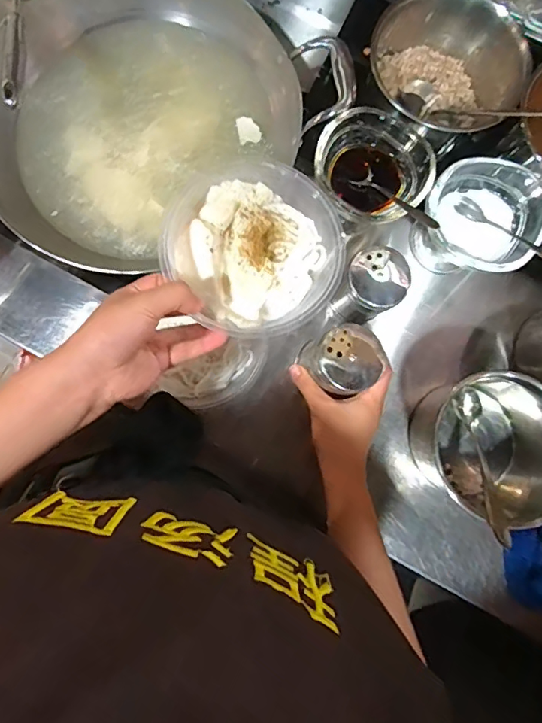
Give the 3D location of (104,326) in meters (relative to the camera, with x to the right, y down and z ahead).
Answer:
(-0.108, -0.024, 0.317)

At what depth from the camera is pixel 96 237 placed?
0.556 m

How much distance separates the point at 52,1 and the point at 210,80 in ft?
0.659

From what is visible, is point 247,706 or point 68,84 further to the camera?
point 68,84

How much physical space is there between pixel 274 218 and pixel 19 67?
0.971 ft

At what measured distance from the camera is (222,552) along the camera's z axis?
274 mm

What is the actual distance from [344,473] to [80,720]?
309mm

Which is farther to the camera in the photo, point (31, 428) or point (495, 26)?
point (495, 26)

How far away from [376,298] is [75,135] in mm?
407

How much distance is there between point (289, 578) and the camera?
0.278 metres

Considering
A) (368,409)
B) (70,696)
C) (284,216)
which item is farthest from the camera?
(368,409)

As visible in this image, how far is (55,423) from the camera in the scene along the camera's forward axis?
0.319 meters

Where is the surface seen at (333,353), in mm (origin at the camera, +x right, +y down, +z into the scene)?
(56, -10, 460)

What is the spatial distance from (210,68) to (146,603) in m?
0.567

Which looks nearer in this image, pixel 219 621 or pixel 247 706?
pixel 247 706

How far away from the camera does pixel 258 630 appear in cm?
23.4

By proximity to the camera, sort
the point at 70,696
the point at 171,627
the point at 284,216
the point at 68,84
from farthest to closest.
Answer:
the point at 68,84, the point at 284,216, the point at 171,627, the point at 70,696

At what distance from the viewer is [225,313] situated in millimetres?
393

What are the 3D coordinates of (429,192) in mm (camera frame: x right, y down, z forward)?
(154, -166, 472)

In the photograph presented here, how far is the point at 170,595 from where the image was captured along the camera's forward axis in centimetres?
23.3

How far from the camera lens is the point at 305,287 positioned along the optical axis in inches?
16.29

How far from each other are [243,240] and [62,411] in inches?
7.34

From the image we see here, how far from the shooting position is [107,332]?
1.035ft
